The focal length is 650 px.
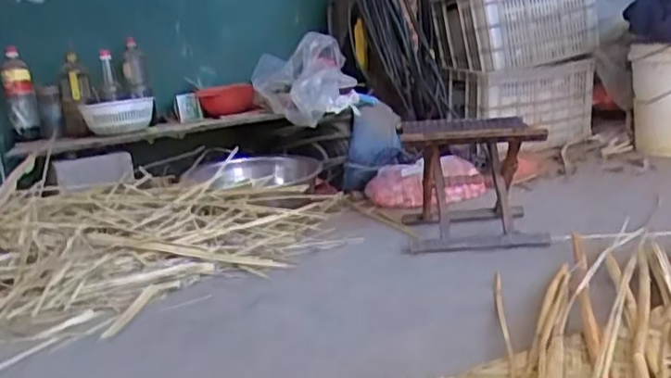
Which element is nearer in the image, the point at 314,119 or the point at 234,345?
the point at 234,345

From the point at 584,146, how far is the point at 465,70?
0.480 meters

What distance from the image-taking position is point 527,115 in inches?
75.97

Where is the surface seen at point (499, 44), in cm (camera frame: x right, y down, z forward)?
(43.3, -38.4, 172.6)

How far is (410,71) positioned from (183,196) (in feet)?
2.357

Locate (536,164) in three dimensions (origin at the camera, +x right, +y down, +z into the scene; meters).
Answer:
(0.590, -0.072, 1.918)

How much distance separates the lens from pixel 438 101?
5.913 feet

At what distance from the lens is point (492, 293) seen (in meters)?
1.158

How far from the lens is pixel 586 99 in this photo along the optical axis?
200.1cm

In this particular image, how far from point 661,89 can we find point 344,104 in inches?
34.68

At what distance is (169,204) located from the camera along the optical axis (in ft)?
4.737

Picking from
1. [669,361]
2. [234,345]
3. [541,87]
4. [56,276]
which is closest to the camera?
[669,361]

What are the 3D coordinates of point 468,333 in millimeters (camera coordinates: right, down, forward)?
(220, 238, 1078)

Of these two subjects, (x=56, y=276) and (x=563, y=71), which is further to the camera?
(x=563, y=71)

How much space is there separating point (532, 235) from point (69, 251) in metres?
0.933

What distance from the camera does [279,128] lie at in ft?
5.749

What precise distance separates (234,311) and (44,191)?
60.8 cm

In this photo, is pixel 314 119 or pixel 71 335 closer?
pixel 71 335

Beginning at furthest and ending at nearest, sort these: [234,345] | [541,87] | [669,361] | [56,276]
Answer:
1. [541,87]
2. [56,276]
3. [234,345]
4. [669,361]

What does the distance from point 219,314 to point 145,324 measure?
0.124 metres

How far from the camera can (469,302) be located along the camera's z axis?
1127 mm

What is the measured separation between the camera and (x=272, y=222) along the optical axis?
1482 mm

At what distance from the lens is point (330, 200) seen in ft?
5.457
